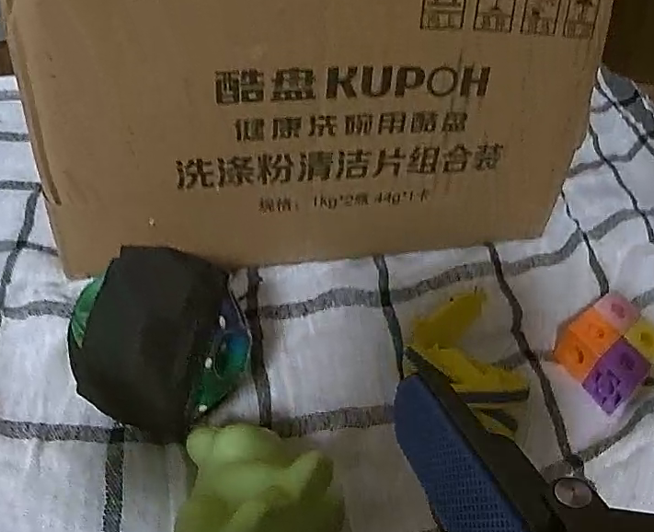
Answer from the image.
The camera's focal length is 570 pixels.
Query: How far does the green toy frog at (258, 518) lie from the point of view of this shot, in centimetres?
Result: Roughly 12.7 centimetres
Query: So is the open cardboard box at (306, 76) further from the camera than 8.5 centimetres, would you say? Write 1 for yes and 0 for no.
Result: 1
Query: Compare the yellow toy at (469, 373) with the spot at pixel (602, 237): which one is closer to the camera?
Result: The yellow toy at (469, 373)
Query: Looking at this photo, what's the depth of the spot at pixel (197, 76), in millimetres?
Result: Roughly 173 millimetres
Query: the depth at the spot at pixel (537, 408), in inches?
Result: Roughly 8.1 inches
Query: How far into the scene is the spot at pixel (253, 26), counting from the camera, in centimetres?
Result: Roughly 16.5 centimetres
